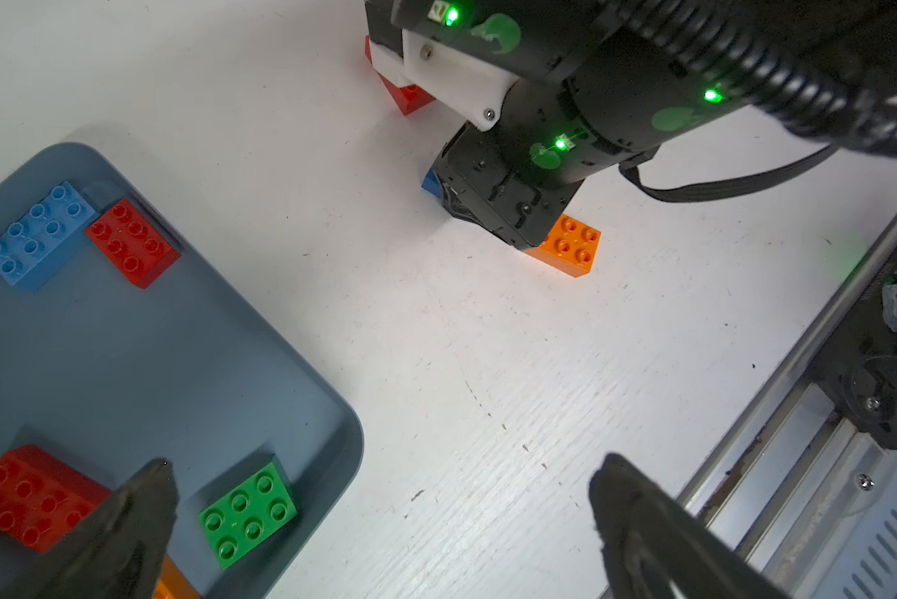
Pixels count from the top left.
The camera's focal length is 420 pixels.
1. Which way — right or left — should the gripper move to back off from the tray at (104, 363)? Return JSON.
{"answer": "right"}
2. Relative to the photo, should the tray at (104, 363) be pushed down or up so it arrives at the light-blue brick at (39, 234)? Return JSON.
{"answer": "up"}
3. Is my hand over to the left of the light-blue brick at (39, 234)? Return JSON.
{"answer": false}
